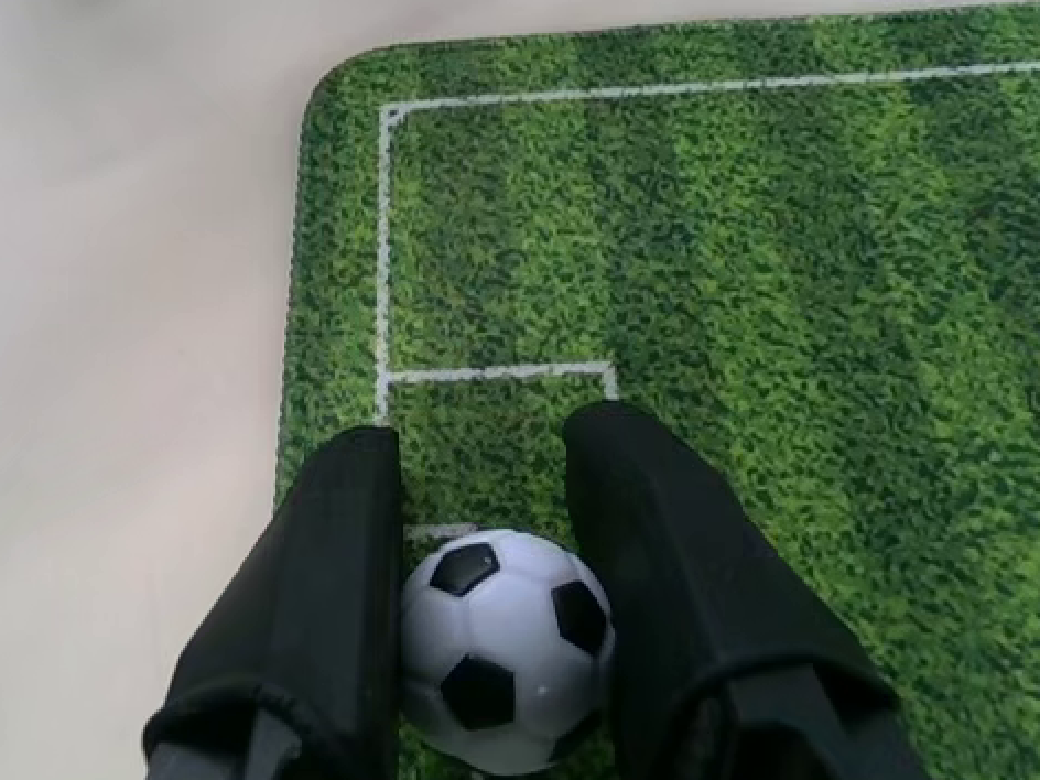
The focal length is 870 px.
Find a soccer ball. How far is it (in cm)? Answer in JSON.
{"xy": [505, 648], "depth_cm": 7.4}
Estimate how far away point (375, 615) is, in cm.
6.5
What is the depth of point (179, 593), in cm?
10.7
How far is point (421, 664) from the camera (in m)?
0.076
